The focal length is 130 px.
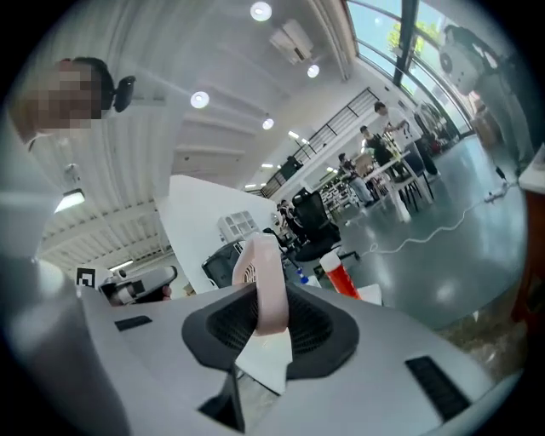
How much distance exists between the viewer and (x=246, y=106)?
4.318 metres

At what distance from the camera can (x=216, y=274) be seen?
1632 millimetres

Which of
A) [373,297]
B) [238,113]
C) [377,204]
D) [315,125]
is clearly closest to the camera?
[373,297]

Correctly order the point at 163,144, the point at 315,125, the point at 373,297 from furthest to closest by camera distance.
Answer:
the point at 315,125
the point at 163,144
the point at 373,297

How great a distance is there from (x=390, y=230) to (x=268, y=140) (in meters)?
6.820

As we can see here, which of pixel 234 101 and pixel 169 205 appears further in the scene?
pixel 234 101

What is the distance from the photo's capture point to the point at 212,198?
129.55 inches

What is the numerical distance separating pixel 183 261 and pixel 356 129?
688.6cm

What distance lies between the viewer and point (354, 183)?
3208mm

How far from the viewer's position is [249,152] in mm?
7023

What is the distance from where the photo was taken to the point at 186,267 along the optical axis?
5.440 ft

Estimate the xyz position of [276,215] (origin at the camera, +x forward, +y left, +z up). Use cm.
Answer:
(485.5, -10.8, 9.7)

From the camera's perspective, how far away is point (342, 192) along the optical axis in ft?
17.984

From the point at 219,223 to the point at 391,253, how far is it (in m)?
3.296

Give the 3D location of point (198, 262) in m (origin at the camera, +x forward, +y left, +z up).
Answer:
(1.761, 1.146, -0.681)

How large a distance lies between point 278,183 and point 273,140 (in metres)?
2.311

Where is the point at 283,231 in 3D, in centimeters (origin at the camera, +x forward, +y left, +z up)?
(416.1, -34.2, -41.7)

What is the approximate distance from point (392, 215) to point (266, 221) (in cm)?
344.9

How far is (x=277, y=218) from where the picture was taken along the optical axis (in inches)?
190.08

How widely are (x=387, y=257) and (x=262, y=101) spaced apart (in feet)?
21.746

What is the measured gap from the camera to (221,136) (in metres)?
5.054

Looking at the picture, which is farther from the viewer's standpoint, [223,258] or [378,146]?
[378,146]

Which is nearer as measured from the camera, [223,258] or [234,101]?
[223,258]
